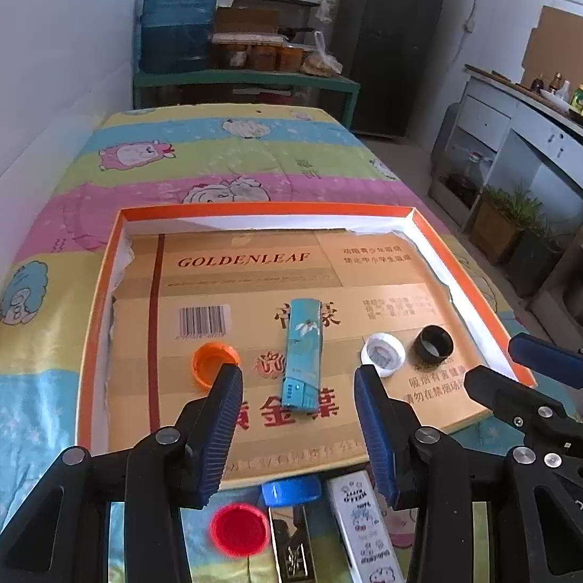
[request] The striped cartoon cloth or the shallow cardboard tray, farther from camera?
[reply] The striped cartoon cloth
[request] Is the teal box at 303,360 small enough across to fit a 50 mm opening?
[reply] Yes
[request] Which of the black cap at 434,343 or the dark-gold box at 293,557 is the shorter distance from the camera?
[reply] The dark-gold box
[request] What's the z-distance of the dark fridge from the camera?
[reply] Roughly 1674 mm
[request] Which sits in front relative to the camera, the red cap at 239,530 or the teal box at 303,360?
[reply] The red cap
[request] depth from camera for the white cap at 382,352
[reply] Roughly 225 mm
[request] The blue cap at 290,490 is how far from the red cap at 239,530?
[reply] Roughly 38 mm
